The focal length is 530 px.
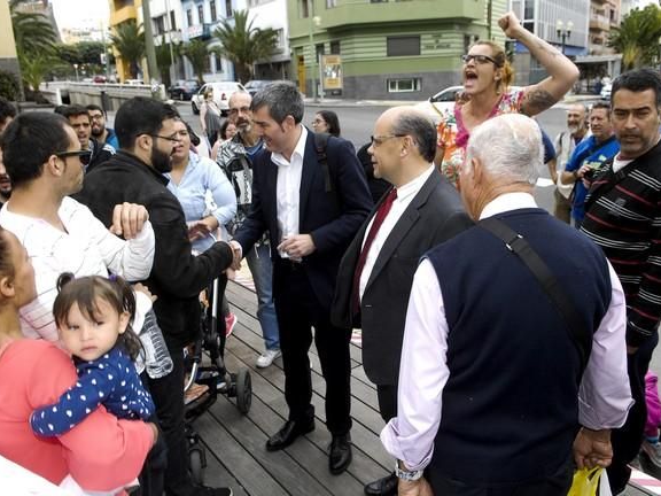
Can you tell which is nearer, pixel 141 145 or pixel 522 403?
pixel 522 403

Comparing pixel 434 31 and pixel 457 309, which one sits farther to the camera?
pixel 434 31

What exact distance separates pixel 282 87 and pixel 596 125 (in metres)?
2.86

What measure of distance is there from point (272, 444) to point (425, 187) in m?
1.83

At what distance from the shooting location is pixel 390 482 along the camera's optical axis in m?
2.72

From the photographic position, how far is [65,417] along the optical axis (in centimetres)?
137

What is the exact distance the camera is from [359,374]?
3833mm

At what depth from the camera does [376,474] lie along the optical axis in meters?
2.84

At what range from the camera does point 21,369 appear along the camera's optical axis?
54.3 inches

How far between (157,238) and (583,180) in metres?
2.72

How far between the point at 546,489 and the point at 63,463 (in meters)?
1.42

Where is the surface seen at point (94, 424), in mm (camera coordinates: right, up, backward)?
(-647, -483, -1461)

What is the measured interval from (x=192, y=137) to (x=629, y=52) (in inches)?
1800

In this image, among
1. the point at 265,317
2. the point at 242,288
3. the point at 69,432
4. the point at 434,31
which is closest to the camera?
the point at 69,432

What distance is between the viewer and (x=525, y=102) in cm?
287

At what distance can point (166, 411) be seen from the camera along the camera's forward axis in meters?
2.39

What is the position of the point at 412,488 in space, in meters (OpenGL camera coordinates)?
(0.26, -0.77, -1.70)

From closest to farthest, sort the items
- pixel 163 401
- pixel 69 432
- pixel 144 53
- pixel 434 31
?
1. pixel 69 432
2. pixel 163 401
3. pixel 434 31
4. pixel 144 53

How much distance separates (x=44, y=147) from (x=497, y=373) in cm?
170

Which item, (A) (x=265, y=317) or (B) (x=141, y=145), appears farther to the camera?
(A) (x=265, y=317)

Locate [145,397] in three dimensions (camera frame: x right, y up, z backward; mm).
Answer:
(-590, -476, -1693)

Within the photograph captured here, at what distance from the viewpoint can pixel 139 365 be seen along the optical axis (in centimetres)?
207

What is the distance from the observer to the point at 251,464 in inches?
118
